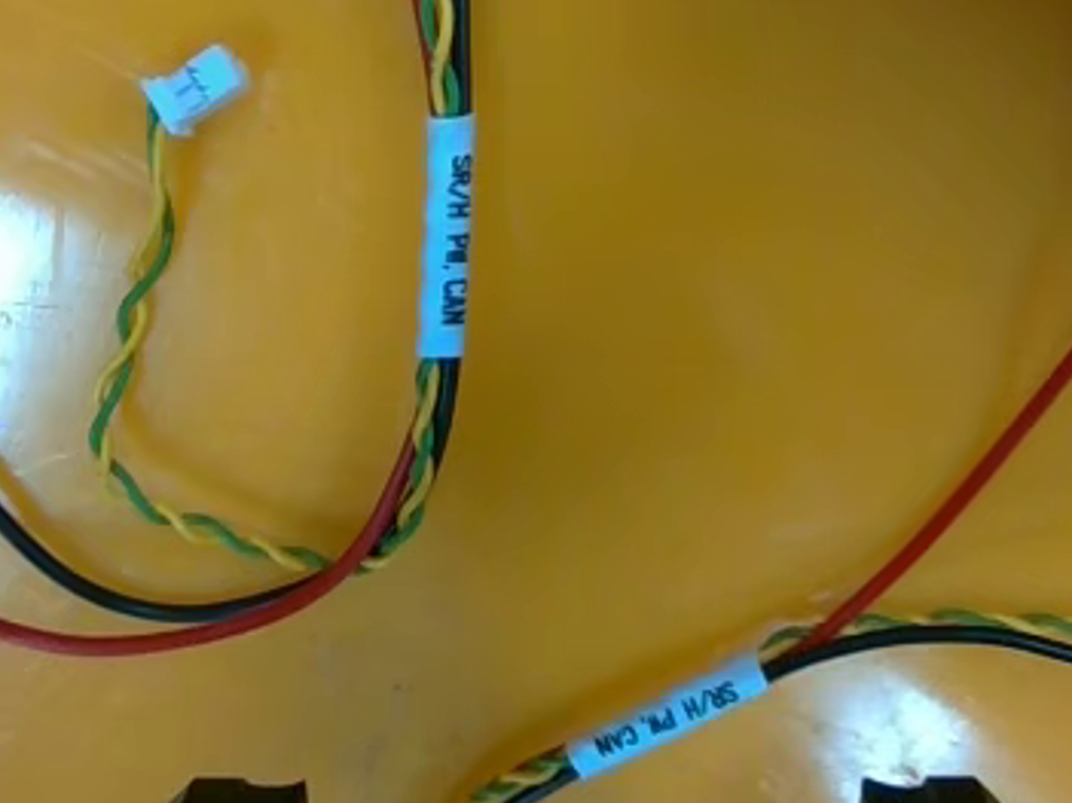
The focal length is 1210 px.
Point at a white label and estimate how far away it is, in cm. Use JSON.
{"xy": [734, 682], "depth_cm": 13.9}
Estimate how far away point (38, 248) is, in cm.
11.9
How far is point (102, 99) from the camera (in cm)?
11.5
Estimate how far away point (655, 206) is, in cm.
12.1
